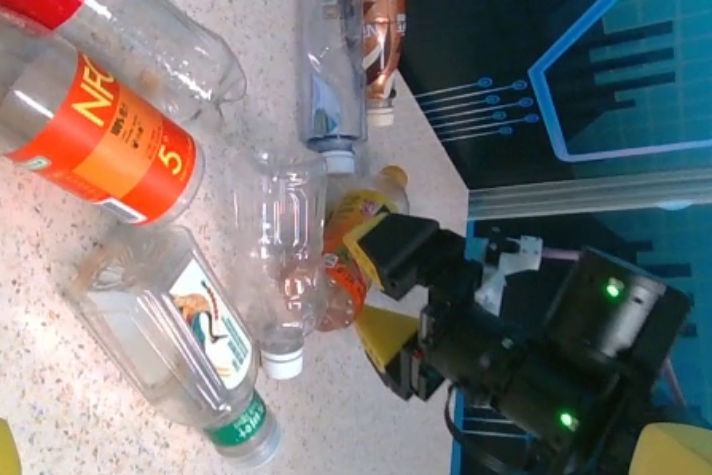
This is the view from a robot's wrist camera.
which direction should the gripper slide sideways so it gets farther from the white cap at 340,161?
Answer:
left
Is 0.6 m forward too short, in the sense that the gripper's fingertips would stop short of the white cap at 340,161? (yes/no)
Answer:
no
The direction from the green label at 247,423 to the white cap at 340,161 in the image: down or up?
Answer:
up
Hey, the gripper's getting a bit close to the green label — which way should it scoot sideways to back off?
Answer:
right
